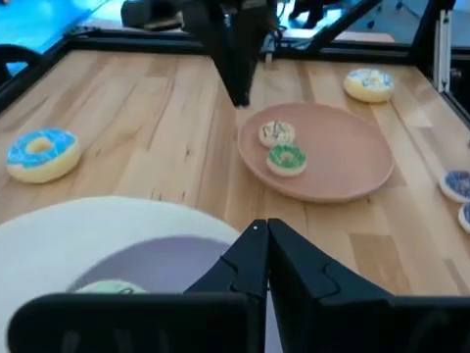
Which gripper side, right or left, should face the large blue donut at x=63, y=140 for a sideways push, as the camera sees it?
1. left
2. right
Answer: 1
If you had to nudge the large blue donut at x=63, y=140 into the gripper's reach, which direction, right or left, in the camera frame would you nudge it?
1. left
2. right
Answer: 2
